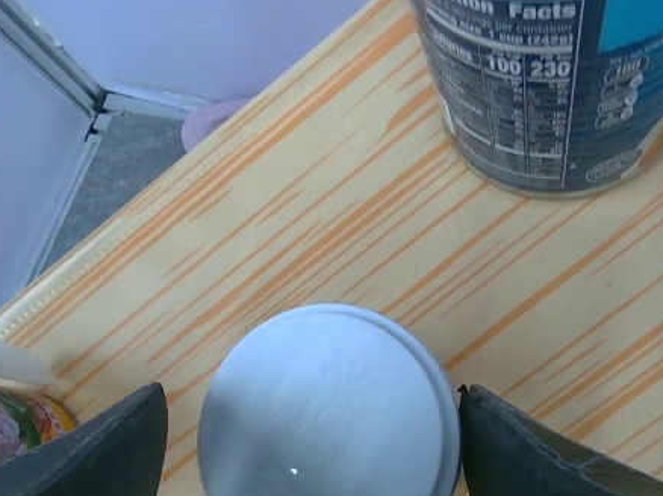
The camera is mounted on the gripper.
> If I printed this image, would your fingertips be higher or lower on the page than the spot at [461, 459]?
Higher.
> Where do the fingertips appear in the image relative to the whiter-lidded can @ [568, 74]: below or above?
Below.
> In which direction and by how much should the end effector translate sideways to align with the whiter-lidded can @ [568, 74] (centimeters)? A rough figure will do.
Right by 6 cm.
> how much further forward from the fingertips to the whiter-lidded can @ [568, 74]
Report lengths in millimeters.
51 mm.
